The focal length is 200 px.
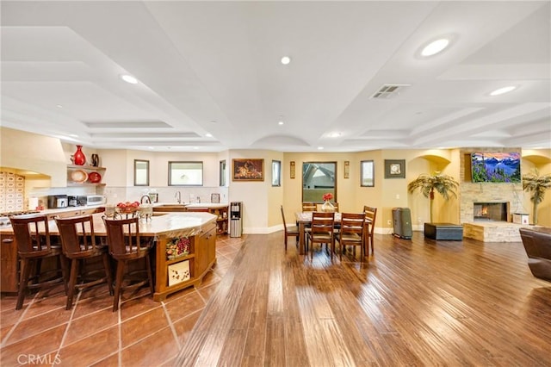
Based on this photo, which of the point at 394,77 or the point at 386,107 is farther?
the point at 386,107

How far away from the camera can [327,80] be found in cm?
221

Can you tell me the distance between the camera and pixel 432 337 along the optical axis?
1.97m

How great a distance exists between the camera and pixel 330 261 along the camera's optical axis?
3908 mm

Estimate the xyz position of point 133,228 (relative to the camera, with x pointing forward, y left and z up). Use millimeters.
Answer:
(2613, 1828, -583)

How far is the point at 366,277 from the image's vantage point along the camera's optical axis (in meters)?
3.22

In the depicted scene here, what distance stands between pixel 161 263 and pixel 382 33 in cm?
326

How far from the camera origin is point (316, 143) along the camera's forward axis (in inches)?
209

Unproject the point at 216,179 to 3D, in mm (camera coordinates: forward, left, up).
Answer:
(6723, 1958, 129)

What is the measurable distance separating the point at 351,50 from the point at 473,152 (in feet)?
21.6

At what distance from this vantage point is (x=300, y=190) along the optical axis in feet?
22.9

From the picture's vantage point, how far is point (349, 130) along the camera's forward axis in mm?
4129

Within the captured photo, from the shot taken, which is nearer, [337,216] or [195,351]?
[195,351]

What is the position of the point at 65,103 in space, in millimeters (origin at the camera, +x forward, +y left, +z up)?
(3357, 3475, 1320)

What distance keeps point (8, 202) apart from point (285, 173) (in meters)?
6.48

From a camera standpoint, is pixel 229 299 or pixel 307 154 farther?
pixel 307 154

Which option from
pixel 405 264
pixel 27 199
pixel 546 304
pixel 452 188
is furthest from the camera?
pixel 452 188

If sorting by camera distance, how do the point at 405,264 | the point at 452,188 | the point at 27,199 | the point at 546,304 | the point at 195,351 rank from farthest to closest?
the point at 452,188, the point at 27,199, the point at 405,264, the point at 546,304, the point at 195,351

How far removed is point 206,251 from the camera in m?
3.27

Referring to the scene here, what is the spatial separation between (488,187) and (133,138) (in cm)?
975

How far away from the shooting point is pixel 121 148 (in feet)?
19.8

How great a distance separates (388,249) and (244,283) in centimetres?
351

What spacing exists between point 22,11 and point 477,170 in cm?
867
